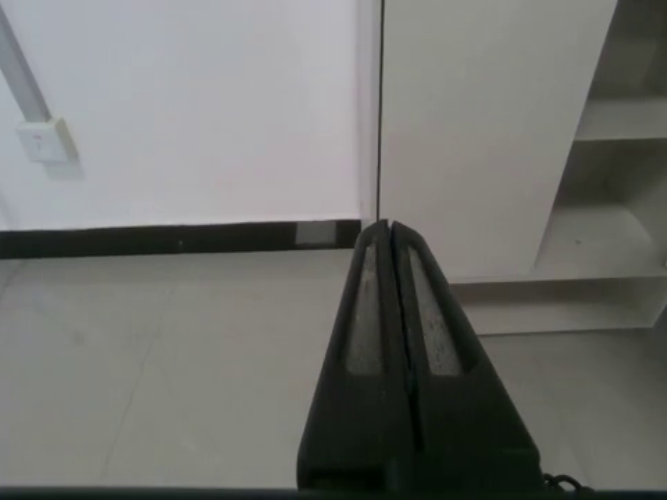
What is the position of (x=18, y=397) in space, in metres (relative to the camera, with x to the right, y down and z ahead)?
(-0.399, 0.188, 0.582)

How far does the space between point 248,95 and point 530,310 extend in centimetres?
50.3

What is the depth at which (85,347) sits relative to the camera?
0.635 meters

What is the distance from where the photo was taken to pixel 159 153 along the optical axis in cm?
67.1

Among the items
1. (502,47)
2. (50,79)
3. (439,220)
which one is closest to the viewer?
(502,47)

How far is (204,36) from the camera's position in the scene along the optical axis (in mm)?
583

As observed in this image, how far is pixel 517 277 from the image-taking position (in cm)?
55.5

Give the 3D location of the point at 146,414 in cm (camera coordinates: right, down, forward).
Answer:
(-22.8, 20.1, 55.5)

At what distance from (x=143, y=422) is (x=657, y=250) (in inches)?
26.89

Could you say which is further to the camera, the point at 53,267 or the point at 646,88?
the point at 53,267

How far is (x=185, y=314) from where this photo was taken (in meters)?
0.676

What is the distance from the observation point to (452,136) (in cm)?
43.8

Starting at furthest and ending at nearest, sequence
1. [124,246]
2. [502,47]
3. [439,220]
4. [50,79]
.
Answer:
1. [124,246]
2. [50,79]
3. [439,220]
4. [502,47]

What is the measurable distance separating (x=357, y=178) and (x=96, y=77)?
381 millimetres

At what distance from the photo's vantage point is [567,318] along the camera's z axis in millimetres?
638

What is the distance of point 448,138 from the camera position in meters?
0.439

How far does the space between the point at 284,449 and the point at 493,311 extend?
34.4 centimetres

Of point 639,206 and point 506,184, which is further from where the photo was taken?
point 639,206

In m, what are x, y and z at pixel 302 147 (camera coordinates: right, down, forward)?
(-0.046, -0.150, 0.670)

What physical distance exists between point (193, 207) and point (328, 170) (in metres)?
0.222

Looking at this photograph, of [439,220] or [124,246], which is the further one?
[124,246]

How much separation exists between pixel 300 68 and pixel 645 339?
0.612m

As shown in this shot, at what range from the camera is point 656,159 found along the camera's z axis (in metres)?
0.565
